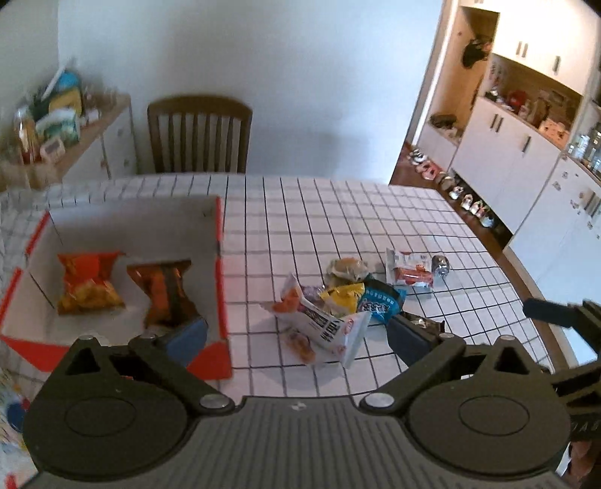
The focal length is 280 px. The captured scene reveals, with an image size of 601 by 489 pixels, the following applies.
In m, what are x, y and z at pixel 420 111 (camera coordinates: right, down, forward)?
(1.296, -1.470, 2.511)

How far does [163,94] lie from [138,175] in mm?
384

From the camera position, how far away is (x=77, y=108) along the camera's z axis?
63.9 cm

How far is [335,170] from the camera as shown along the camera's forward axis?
1.30 metres

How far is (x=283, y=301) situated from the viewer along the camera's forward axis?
322 millimetres

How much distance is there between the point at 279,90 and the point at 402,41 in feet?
1.86

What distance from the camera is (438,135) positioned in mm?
2366

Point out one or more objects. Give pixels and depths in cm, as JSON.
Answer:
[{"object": "orange chip bag", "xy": [88, 282], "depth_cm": 26.9}, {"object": "cluttered white sideboard", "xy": [94, 139], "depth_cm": 62.2}, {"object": "yellow packet", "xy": [344, 295], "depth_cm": 33.9}, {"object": "wooden chair", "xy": [199, 132], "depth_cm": 100.6}, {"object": "dark orange snack bag", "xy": [165, 293], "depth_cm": 28.6}, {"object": "blue packet", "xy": [381, 305], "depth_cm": 35.4}]

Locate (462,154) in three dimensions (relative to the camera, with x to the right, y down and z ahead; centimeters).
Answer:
(147.9, -86.0, 209.6)

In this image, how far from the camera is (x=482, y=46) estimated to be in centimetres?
176.1

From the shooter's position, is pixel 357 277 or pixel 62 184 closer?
pixel 357 277

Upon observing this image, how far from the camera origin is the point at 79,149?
1.836 feet

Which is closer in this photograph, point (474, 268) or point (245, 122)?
point (474, 268)

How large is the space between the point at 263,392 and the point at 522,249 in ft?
7.02

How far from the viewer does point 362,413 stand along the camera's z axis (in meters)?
0.06

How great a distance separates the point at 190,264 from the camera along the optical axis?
34.2 centimetres

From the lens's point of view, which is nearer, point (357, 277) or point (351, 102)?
point (357, 277)

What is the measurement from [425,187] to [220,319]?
7.956ft
